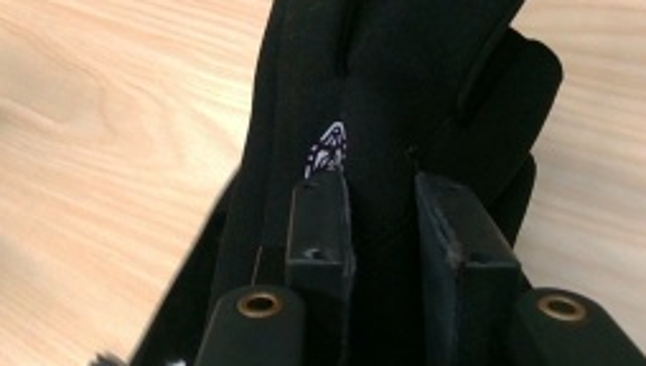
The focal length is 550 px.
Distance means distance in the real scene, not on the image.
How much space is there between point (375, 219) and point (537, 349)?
0.037 metres

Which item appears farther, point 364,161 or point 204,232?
point 204,232

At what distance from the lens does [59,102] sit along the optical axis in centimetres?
26.3

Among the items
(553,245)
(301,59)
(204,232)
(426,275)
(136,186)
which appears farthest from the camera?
(136,186)

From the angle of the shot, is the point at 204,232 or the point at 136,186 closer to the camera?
the point at 204,232

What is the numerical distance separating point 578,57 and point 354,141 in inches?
5.95

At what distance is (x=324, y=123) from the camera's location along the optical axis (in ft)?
0.338

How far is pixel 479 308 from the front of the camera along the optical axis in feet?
0.239

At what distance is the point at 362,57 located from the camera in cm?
10.6

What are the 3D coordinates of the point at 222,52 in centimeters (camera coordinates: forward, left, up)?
(25.4, 4.6, 6.0)

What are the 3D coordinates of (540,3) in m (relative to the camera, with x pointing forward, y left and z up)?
(0.226, -0.089, 0.074)

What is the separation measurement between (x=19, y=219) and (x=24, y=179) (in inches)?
0.80

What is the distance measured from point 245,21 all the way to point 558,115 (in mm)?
145

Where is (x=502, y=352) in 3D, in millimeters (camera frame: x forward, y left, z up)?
(72, -23, -22)

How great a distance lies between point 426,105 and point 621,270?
0.108 m

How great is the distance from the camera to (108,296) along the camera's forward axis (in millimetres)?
208

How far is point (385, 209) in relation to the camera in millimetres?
93

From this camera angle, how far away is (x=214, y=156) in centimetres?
22.7

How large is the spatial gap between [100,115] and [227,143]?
68 millimetres

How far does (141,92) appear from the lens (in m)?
0.253

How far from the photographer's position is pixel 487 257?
0.239 ft

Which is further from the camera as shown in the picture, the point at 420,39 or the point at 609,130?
the point at 609,130

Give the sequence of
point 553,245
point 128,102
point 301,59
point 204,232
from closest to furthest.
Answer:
point 301,59 < point 553,245 < point 204,232 < point 128,102
